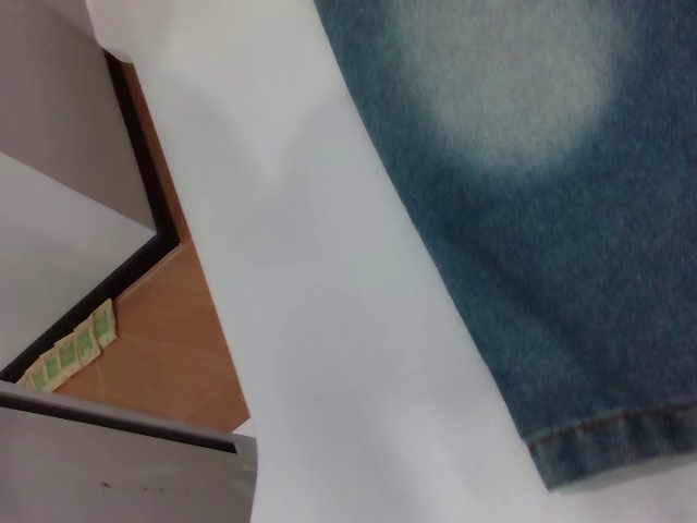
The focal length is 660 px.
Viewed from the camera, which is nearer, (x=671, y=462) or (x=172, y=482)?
(x=671, y=462)

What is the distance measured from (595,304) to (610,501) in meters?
0.07

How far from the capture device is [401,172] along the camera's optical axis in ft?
0.99

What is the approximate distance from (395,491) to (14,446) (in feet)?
1.18

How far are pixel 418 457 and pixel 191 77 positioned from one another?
0.29m

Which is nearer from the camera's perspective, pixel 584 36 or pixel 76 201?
pixel 584 36

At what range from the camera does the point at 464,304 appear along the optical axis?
0.852 ft

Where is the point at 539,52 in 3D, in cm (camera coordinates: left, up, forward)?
(-8.1, 9.2, 29.1)

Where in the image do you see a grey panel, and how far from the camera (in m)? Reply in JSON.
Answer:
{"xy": [108, 467], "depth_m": 0.552}

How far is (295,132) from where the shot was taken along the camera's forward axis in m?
0.35

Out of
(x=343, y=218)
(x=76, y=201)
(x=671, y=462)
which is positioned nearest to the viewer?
(x=671, y=462)

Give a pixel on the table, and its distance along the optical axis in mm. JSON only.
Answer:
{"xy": [328, 326], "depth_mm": 296}

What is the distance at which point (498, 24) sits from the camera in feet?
1.01

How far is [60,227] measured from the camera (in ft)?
4.86

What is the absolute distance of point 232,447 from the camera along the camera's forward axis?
74.9 centimetres

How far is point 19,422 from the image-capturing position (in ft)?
1.68

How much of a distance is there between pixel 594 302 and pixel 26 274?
1.56 m

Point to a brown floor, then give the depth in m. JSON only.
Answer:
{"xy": [173, 349], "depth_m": 1.514}

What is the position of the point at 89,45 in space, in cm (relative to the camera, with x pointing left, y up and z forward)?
(82.5, 67.6, 206.7)

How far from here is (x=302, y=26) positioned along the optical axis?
38.3cm
